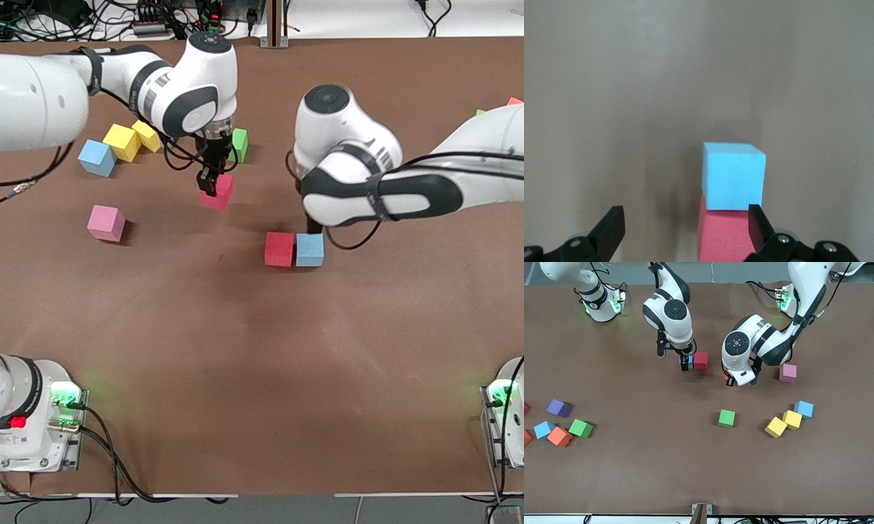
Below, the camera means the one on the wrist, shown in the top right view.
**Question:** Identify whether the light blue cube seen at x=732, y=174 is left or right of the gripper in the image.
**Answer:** right

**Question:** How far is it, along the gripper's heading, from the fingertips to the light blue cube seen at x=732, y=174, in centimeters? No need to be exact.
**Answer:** approx. 4 centimeters

